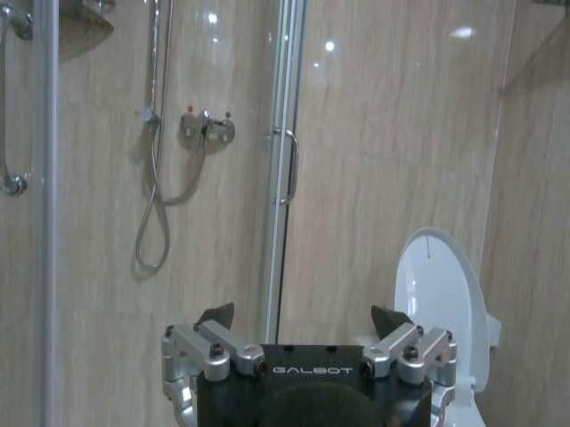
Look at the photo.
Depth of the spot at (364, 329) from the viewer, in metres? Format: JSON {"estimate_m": 1.30}
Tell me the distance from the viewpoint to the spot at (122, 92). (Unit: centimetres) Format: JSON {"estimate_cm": 105}
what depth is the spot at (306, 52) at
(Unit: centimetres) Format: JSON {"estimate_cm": 117}
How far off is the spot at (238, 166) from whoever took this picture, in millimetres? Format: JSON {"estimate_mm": 1157}
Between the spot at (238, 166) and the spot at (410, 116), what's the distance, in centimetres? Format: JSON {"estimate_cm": 79}
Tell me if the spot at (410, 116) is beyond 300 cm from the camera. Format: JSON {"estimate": false}
